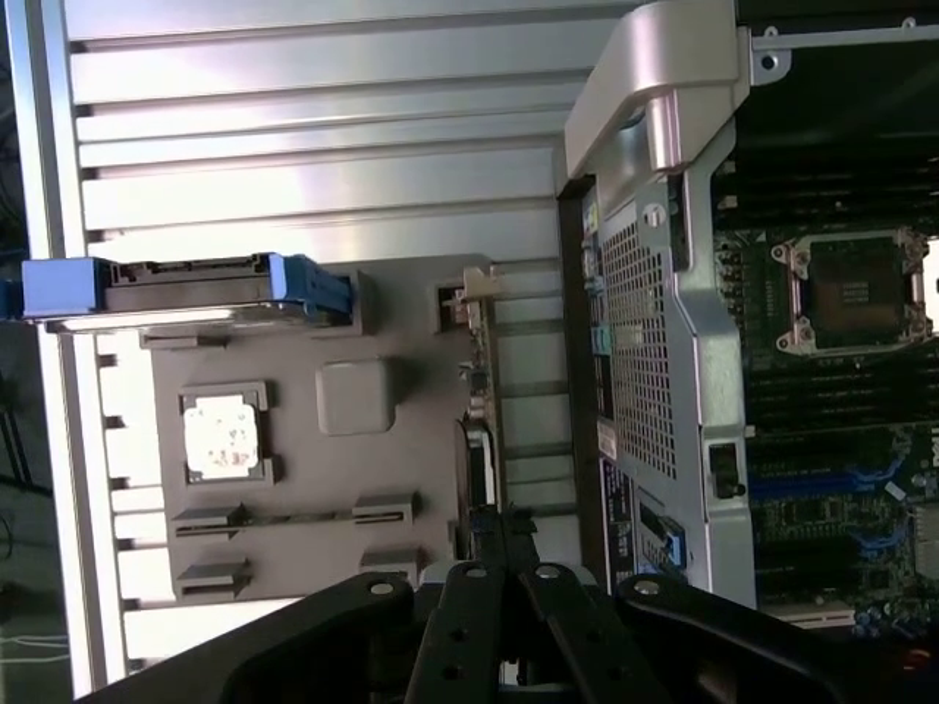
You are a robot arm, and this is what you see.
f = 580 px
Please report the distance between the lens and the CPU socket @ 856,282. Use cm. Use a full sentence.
The CPU socket @ 856,282 lies at roughly 35.2 cm from the camera.
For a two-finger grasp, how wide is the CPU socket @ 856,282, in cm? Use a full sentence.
The CPU socket @ 856,282 measures 8.1 cm across.
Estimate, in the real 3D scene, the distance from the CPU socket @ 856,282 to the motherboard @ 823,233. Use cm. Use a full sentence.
The vector from the CPU socket @ 856,282 to the motherboard @ 823,233 has a length of 3.6 cm.
